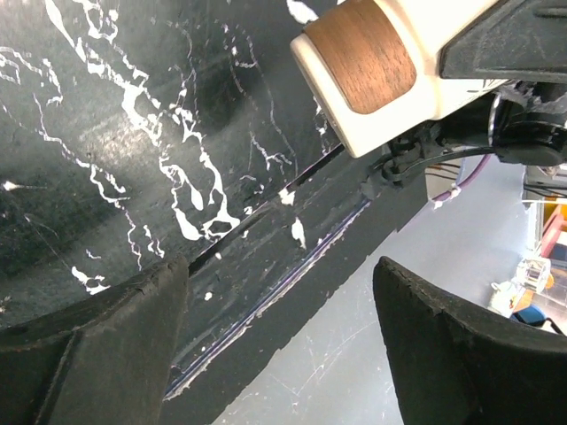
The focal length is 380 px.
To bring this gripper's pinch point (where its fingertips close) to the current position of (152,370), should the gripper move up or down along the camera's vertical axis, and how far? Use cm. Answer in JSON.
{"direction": "down", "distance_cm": 2.7}

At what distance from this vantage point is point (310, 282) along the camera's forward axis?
33.8 cm

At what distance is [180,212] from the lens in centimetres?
24.2

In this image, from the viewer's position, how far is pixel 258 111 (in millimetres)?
263

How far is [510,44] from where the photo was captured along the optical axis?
0.467 feet

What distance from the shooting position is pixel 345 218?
0.353 metres

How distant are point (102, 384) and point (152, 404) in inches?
1.44

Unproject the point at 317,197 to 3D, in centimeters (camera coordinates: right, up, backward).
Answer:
(2.9, 1.3, -32.4)

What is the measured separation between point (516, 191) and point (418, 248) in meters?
0.300

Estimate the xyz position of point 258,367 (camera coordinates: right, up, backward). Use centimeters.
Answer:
(-2.1, -13.0, -31.8)

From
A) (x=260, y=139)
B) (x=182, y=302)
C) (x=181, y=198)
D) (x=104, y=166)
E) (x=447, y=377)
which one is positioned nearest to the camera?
(x=447, y=377)

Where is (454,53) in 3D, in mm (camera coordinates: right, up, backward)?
(64, 60, -143)

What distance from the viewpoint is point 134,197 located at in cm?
22.0

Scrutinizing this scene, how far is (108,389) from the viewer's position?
83 millimetres

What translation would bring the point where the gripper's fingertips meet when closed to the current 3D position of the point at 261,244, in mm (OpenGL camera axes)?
(-15, -6, -145)

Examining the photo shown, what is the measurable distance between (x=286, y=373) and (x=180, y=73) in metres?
0.265

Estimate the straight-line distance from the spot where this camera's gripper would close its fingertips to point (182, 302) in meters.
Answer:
0.039

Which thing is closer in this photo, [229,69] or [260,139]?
[229,69]

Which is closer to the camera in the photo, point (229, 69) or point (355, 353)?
point (229, 69)

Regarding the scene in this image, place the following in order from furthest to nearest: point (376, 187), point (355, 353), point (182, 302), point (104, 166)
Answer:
1. point (355, 353)
2. point (376, 187)
3. point (104, 166)
4. point (182, 302)

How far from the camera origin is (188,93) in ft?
0.747

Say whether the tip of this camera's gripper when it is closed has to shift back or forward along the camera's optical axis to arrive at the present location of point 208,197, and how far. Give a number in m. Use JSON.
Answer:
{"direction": "forward", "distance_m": 0.103}

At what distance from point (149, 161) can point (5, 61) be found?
7.9 cm

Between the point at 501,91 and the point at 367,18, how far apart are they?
253mm

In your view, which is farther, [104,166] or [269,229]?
[269,229]

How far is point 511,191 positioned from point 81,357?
687mm

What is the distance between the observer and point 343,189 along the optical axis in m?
0.342
